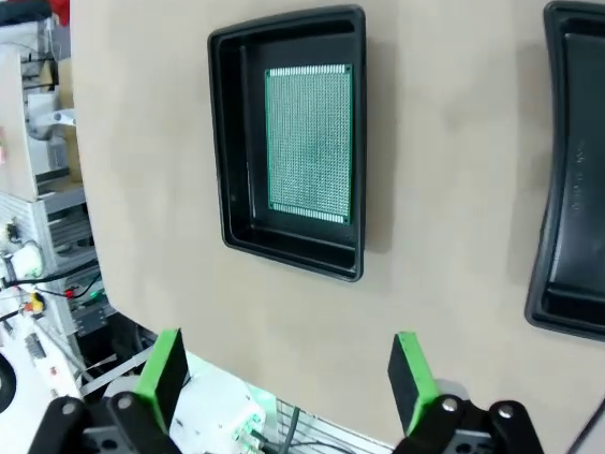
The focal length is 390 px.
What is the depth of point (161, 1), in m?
0.344
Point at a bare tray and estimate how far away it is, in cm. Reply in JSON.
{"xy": [583, 170], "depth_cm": 18.0}
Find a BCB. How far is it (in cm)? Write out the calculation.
Location: (309, 143)
Opposite edges: (308, 66), (308, 217)
Span in pixels = 217 - 66 = 151 px
True span ≈ 11.9 cm
Distance from the camera = focal length · true span / span in pixels = 390 · 11.9 / 151 = 30.7 cm
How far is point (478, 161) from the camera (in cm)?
22.1
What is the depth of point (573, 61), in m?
0.164
